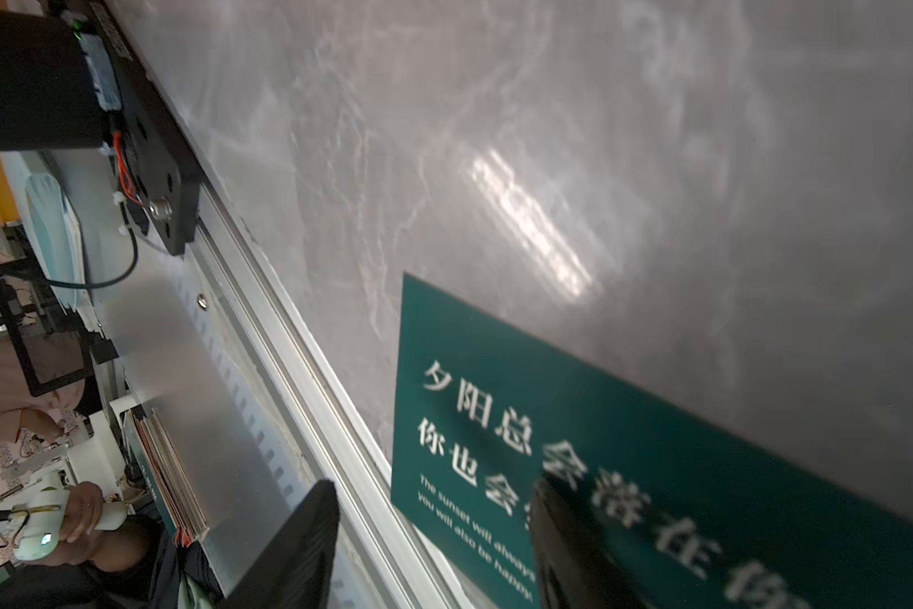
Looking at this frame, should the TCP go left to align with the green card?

No.

